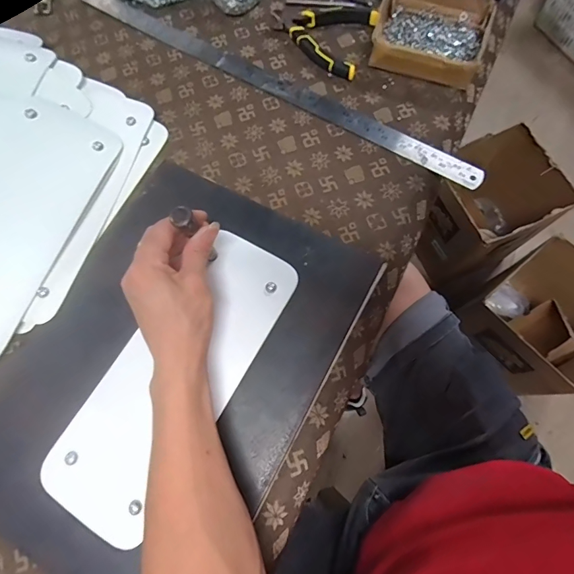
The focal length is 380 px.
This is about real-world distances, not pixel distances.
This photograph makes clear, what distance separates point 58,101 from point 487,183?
3.455 feet

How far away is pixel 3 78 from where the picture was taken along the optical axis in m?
0.429

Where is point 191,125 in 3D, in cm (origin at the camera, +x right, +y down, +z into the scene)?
(-12.4, -20.9, 47.7)

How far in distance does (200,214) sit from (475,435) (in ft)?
1.379

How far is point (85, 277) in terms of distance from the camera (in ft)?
1.366

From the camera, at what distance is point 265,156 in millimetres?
457

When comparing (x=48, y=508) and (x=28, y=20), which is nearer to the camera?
(x=48, y=508)

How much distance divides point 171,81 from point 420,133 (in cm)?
33.4

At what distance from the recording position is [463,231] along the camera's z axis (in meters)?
0.921

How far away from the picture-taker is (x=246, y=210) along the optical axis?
1.413 feet

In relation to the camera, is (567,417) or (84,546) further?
(567,417)

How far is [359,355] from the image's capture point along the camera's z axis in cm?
40.0

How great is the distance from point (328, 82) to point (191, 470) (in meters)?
0.465

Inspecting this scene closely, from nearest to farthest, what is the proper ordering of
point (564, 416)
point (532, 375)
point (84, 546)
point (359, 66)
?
1. point (84, 546)
2. point (359, 66)
3. point (532, 375)
4. point (564, 416)

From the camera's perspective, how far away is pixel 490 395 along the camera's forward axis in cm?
49.5

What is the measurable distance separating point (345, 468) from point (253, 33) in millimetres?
1019

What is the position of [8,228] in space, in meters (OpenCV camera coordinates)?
(-0.305, -0.064, 0.409)

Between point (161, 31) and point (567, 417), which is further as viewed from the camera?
point (567, 417)

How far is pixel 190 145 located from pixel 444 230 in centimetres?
73.5

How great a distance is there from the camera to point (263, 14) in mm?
520

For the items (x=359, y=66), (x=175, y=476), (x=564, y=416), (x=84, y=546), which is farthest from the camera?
(x=564, y=416)

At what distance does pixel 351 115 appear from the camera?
1.533ft

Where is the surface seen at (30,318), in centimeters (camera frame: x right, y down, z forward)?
(-27.5, 3.3, 40.3)
